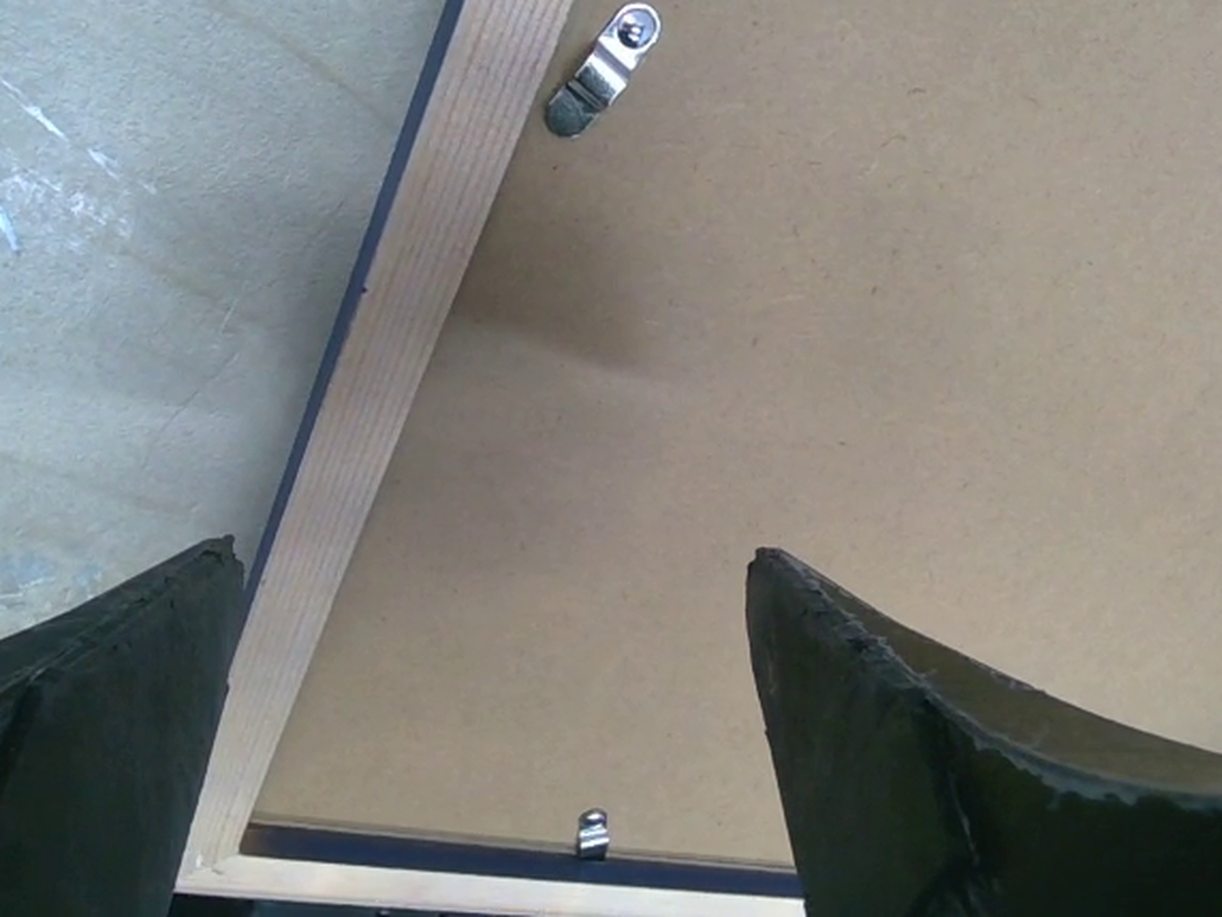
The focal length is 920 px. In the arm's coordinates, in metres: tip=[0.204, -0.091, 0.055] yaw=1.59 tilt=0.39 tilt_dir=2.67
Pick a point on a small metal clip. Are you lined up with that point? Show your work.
Small metal clip: pixel (588, 92)
Where the gripper would land: (462, 433)
Error right in the image ≈ 0.023 m
Error up in the image ≈ 0.066 m
Image right, in the arm's axes = (cos(yaw), sin(yaw)) = (cos(1.59), sin(1.59)) = (-0.019, 1.000)
Image up, in the arm's axes = (-sin(yaw), cos(yaw)) = (-1.000, -0.019)
Move = error right × image right + error up × image up = 0.023 × (-0.019, 1.000) + 0.066 × (-1.000, -0.019) = (-0.066, 0.022) m
Goal = tip + move = (0.204, -0.091) + (-0.066, 0.022) = (0.138, -0.069) m
Distance to move = √((-0.066)² + 0.022²) = 0.070 m
Lined up (within 0.02 m)? 0.070 ≥ 0.02, so no
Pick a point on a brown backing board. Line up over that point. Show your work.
Brown backing board: pixel (947, 308)
Where the gripper would land: (462, 433)
Error right in the image ≈ 0.102 m
Error up in the image ≈ 0.021 m
Image right, in the arm's axes = (cos(yaw), sin(yaw)) = (cos(1.59), sin(1.59)) = (-0.019, 1.000)
Image up, in the arm's axes = (-sin(yaw), cos(yaw)) = (-1.000, -0.019)
Move = error right × image right + error up × image up = 0.102 × (-0.019, 1.000) + 0.021 × (-1.000, -0.019) = (-0.023, 0.102) m
Goal = tip + move = (0.204, -0.091) + (-0.023, 0.102) = (0.181, 0.011) m
Distance to move = √((-0.023)² + 0.102²) = 0.105 m
Lined up to begin with (within 0.02 m)? 0.105 ≥ 0.02, so no
